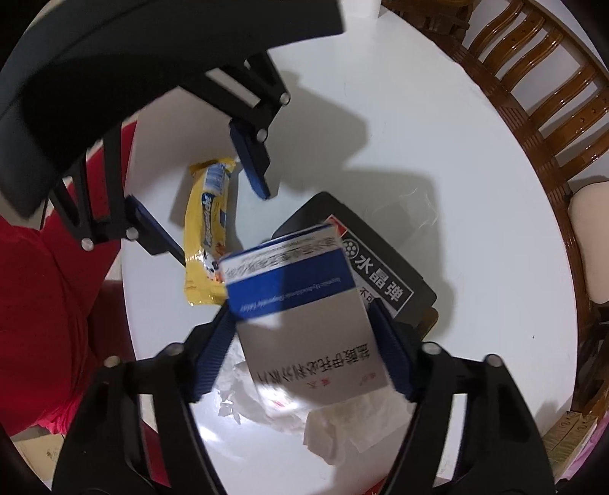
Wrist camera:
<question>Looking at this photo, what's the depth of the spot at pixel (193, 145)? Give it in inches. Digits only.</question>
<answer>7.6</answer>
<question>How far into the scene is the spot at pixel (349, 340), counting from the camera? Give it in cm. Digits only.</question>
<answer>9.6</answer>
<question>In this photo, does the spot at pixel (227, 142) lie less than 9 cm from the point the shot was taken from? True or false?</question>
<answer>false</answer>
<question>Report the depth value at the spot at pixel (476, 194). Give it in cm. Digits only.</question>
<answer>17.4</answer>
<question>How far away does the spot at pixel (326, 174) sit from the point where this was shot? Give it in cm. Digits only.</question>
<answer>17.9</answer>
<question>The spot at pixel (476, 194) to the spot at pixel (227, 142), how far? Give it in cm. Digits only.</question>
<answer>23.7</answer>
